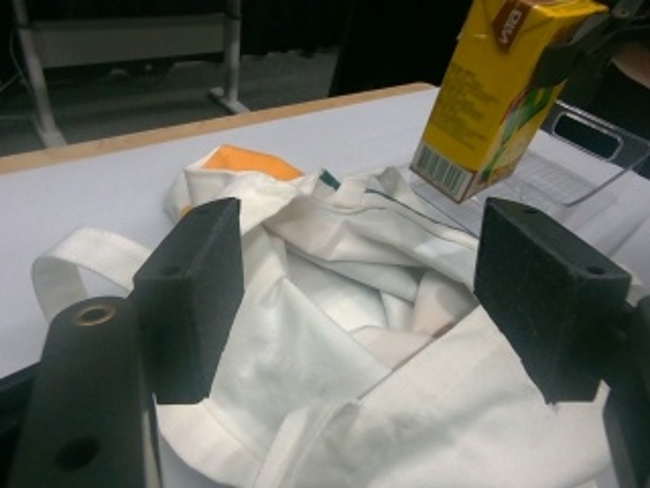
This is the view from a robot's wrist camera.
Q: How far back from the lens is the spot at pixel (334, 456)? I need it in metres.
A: 0.204 metres
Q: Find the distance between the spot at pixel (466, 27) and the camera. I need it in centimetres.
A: 21.5 centimetres
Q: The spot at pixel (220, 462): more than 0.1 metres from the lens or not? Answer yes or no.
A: yes
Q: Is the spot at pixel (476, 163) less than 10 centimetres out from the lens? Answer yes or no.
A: no
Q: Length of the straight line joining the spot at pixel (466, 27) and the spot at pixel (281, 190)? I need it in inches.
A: 5.8 inches
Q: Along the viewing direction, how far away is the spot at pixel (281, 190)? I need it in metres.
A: 0.300 metres
